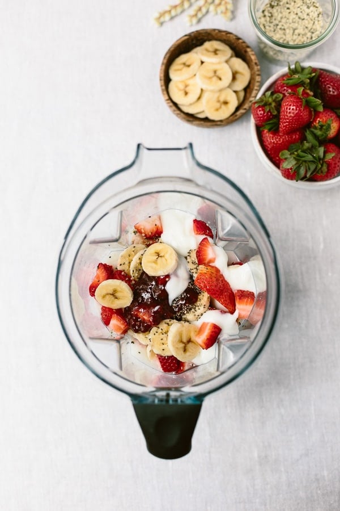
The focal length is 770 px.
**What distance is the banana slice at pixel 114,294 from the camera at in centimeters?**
About 67.4cm.

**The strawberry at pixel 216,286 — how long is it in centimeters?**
I'd put the strawberry at pixel 216,286 at 4.9cm.

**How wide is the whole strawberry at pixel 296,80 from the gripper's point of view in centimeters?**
It measures about 3.2cm.

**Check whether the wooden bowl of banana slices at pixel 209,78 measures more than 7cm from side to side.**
yes

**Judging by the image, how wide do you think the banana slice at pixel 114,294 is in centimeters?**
Somewhere near 3.3cm.

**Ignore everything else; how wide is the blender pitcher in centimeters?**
19.1cm or so.

